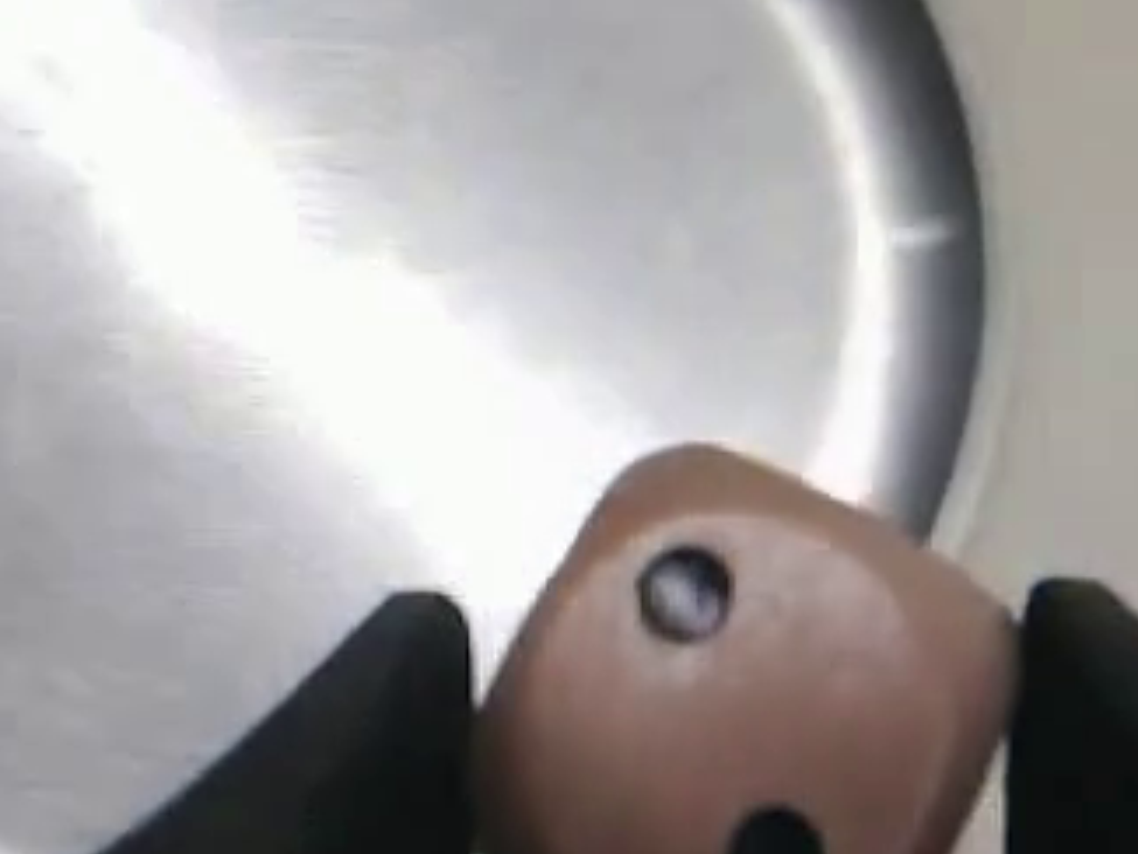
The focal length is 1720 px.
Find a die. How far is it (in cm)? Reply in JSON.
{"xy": [740, 729], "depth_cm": 10.5}
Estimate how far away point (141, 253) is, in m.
0.316
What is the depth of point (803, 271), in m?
0.318
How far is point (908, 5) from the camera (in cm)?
31.8
